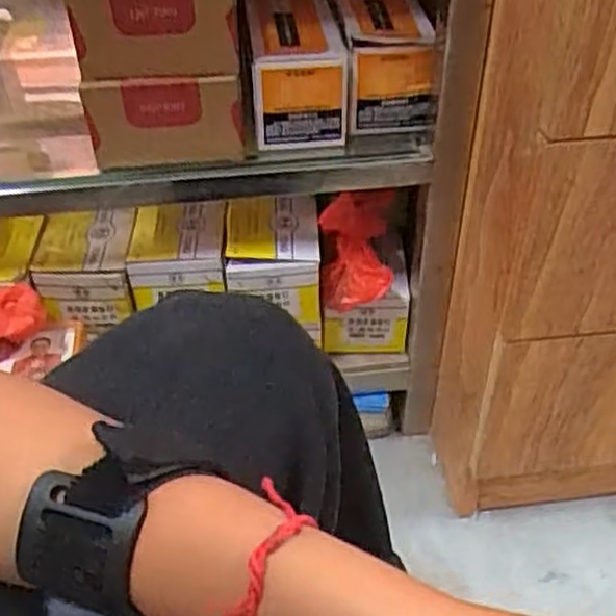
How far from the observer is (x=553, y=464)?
2.324 ft

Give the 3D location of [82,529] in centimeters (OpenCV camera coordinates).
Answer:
(-6.2, 6.1, 21.7)

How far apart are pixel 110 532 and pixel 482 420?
1.611 ft

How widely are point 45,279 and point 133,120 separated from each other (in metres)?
0.169

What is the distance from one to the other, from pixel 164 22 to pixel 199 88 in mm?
48

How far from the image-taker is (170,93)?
55.3 cm

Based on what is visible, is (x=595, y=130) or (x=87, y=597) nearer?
(x=87, y=597)

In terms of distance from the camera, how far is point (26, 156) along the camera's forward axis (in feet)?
3.328

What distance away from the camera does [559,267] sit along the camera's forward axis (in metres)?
0.544

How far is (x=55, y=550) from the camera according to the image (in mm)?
220

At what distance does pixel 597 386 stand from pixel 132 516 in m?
0.502

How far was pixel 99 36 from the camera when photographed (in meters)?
0.534

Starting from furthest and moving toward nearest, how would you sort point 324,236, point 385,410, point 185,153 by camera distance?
point 385,410, point 324,236, point 185,153

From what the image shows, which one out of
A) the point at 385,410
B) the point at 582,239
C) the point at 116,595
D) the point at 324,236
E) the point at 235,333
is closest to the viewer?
the point at 116,595

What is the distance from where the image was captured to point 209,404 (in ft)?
0.958

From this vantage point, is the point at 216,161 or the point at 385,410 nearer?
the point at 216,161

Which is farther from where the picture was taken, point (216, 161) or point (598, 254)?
point (216, 161)

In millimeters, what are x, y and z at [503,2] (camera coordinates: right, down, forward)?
(128, -200, 524)

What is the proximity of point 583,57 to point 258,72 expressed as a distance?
0.727 feet

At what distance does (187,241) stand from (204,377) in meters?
0.425

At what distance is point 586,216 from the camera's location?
51.6 cm

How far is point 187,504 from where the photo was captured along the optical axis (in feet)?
0.707

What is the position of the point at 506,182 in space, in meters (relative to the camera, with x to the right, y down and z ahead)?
(0.140, -0.089, 0.562)
